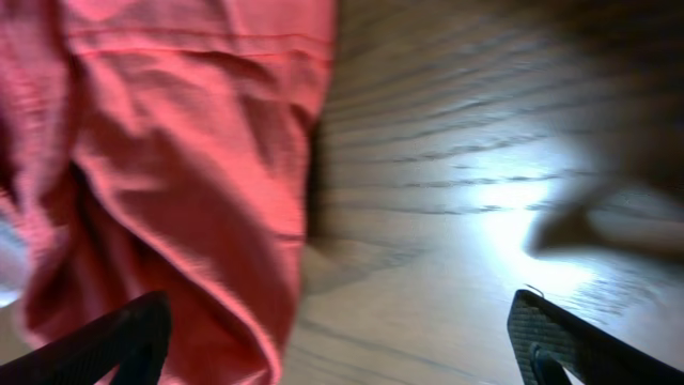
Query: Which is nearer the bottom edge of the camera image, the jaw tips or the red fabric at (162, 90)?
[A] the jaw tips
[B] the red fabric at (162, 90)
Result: A
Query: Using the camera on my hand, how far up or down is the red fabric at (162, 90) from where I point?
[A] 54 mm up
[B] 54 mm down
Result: A
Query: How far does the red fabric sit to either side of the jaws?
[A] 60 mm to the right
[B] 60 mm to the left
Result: B
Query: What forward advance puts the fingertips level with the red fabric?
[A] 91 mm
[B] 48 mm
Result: B
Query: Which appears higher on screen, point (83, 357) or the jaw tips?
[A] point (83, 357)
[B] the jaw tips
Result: B
